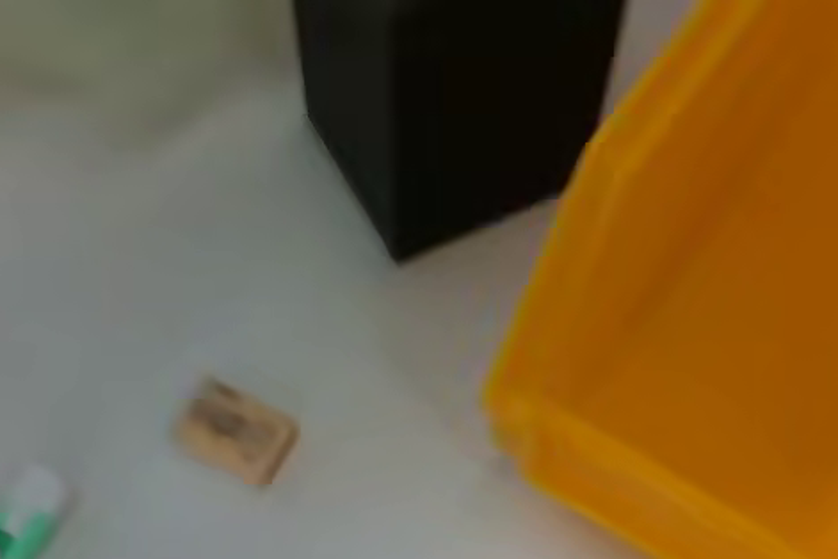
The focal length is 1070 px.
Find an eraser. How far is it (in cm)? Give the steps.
Position in the image: (235, 429)
Opposite edges: (219, 466), (254, 396)
Apparent span = √((254 − 219)² + (466 − 396)²) = 78 px
True span ≈ 2.4 cm
Depth = focal length × true span / apparent span = 1070 × 2.4 / 78 = 32.9 cm
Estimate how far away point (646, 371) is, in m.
0.332
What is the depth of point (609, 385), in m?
0.330
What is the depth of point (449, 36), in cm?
27.7
